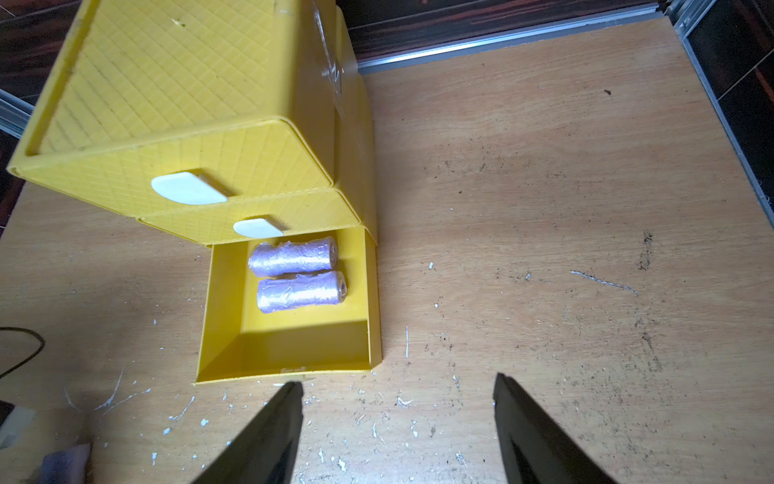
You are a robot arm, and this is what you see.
To be in line with the bottom drawer @ x=315, y=338, the fingertips should slide 3.7in left.
In the gripper's forward direction, the gap from the tips to the bottom drawer @ x=315, y=338 measures 7.2in.
